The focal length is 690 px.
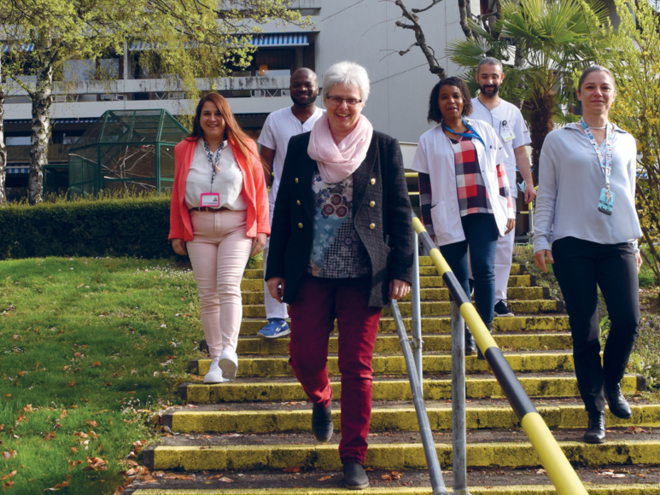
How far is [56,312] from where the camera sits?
7266 mm

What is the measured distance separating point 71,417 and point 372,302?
2.41 metres

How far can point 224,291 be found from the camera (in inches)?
173

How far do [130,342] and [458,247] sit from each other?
3.13 meters

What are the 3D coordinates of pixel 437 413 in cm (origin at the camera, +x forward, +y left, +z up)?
(421, -65, -101)

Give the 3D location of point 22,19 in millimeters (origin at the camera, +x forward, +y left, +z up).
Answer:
(11899, 5415, 4023)

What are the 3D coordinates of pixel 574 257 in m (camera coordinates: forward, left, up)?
(3.61, -1.26, -0.05)

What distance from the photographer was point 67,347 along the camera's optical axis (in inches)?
234

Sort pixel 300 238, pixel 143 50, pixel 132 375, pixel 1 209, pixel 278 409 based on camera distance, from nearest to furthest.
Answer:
1. pixel 300 238
2. pixel 278 409
3. pixel 132 375
4. pixel 1 209
5. pixel 143 50

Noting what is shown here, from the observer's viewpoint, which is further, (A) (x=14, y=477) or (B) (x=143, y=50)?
(B) (x=143, y=50)

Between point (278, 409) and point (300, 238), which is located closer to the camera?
point (300, 238)

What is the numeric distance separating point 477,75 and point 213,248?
99.6 inches

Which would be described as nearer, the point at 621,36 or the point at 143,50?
the point at 621,36

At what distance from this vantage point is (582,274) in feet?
11.8

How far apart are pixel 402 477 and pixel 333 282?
1185 mm

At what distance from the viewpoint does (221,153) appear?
4.52 meters

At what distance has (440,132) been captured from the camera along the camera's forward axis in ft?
15.6

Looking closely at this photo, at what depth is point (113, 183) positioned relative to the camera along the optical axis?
45.1 ft

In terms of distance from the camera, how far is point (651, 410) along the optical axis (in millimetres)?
4302

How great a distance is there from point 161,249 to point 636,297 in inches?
320

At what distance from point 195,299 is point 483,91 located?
4016mm

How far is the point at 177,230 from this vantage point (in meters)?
4.45

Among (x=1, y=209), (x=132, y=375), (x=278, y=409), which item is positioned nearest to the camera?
(x=278, y=409)
